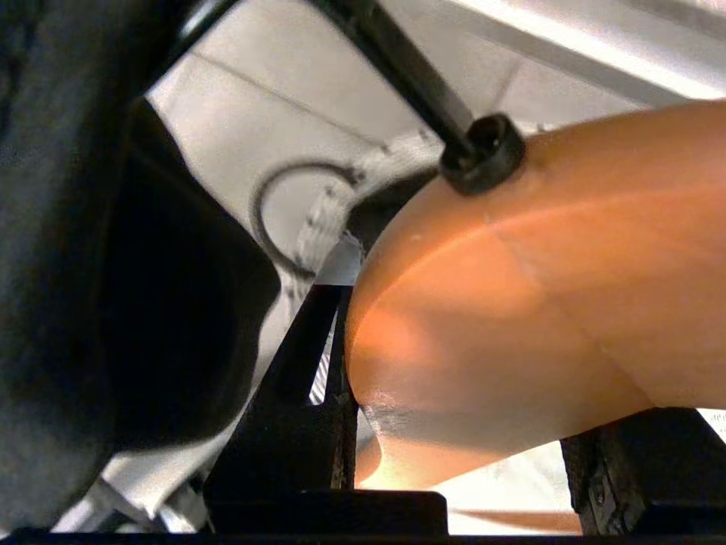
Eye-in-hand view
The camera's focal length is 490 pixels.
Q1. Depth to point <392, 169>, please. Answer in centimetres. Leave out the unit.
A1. 49.9

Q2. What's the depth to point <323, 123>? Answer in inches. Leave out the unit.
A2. 34.9

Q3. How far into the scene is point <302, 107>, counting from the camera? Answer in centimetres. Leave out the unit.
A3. 90.3

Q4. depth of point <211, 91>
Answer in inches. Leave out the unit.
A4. 38.4

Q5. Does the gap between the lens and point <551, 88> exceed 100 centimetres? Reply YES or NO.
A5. NO.

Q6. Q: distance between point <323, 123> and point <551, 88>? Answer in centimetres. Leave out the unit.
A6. 39.4

